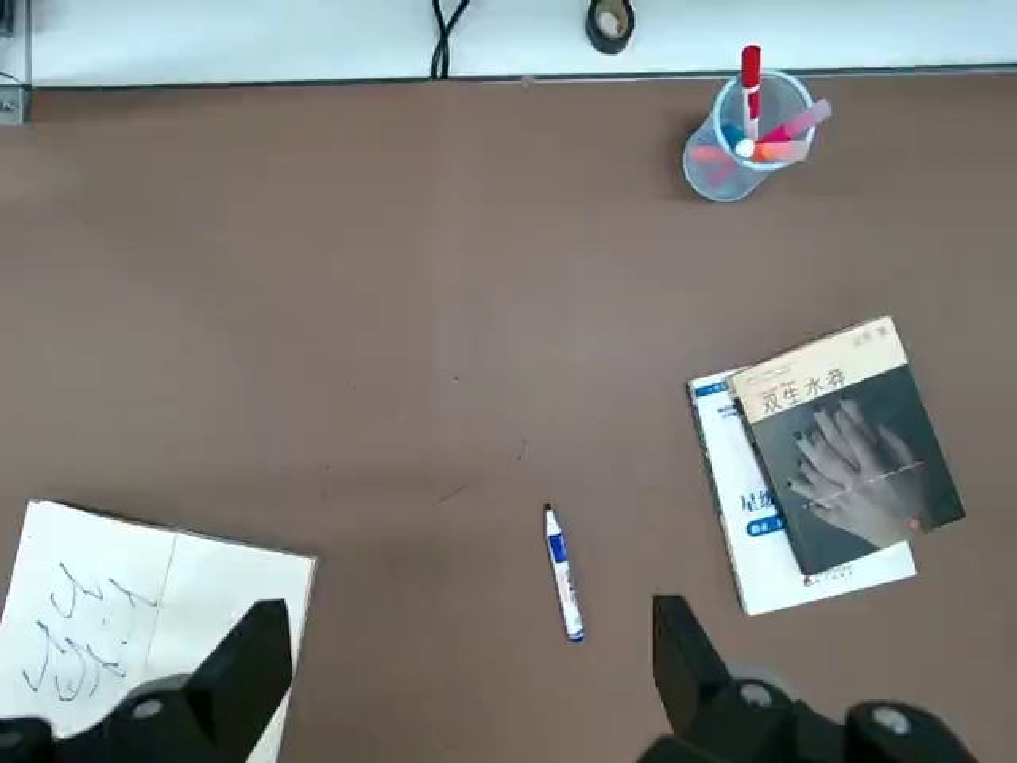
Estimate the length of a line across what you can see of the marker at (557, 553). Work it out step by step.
Actual span ≈ 13.6 cm
Endpoints: (547, 504), (576, 641)
Apparent span = √((576 − 547)² + (641 − 504)²) = 140 px
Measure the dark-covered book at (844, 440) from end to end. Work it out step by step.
Actual span ≈ 20.7 cm
Endpoints: (808, 345), (885, 545)
Apparent span = √((885 − 808)² + (545 − 345)²) = 214 px
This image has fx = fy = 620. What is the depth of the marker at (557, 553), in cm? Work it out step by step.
Distance = focal length × actual span / apparent span = 620 × 13.6 / 140 = 60.2 cm
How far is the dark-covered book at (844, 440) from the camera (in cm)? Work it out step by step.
Distance = focal length × actual span / apparent span = 620 × 20.7 / 214 = 60.0 cm
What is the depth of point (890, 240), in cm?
62.3
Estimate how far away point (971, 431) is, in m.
0.615
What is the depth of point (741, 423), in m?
0.602
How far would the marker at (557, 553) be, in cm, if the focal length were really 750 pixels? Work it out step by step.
Distance = focal length × actual span / apparent span = 750 × 13.6 / 140 = 72.9 cm
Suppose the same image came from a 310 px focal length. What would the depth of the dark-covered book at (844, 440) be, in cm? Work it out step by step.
Distance = focal length × actual span / apparent span = 310 × 20.7 / 214 = 30.0 cm
